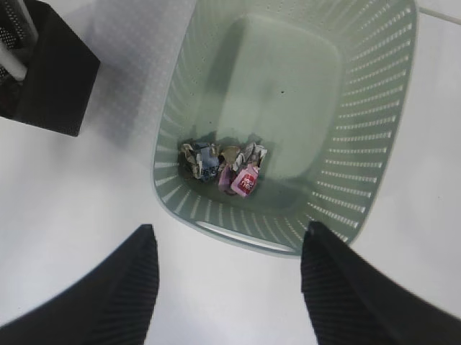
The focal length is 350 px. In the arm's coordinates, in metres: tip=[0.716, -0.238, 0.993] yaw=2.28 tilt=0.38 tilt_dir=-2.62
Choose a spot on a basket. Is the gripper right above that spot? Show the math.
Basket: pixel (303, 77)
Where the gripper would land: (208, 176)
Offset right in the image ~ 0.089 m
Offset up in the image ~ 0.090 m
Image right, in the arm's axes = (cos(yaw), sin(yaw)) = (cos(2.28), sin(2.28)) = (-0.651, 0.759)
Image up, in the arm's axes = (-sin(yaw), cos(yaw)) = (-0.759, -0.651)
Move = offset right * image right + offset up * image up = 0.089 * (-0.651, 0.759) + 0.090 * (-0.759, -0.651) = (-0.126, 0.009) m
New position = tip + move = (0.716, -0.238) + (-0.126, 0.009) = (0.590, -0.229) m
Length of the move = sqrt((-0.126)**2 + 0.009**2) = 0.126 m
Lined up (within 0.02 m)? 0.126 >= 0.02, so no
